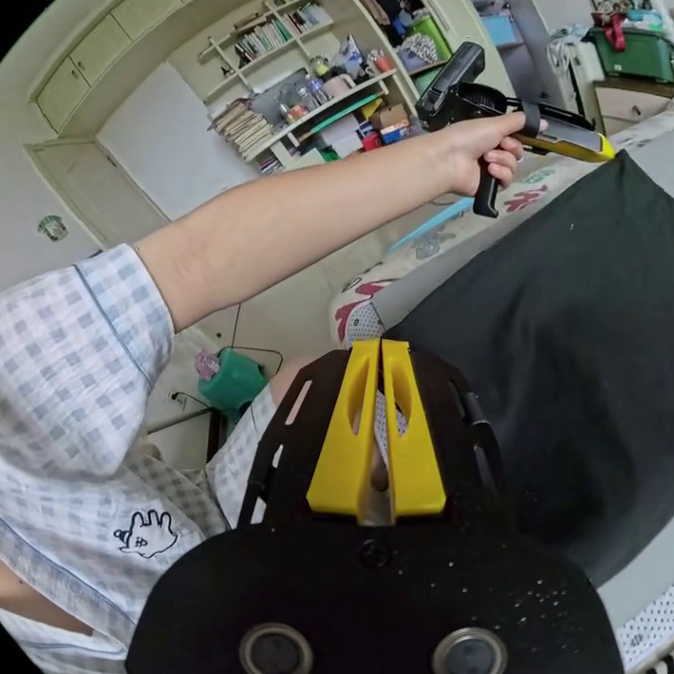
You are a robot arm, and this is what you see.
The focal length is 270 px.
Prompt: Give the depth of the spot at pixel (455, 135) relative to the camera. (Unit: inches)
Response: 7.6in

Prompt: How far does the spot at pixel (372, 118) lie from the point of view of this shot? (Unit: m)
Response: 1.569m

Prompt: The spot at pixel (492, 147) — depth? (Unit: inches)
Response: 7.8in

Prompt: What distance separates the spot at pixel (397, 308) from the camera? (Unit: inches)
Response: 12.8in

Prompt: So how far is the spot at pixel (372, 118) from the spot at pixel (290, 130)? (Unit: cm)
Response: 62.3cm

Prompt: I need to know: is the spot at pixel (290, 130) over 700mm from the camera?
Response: Yes

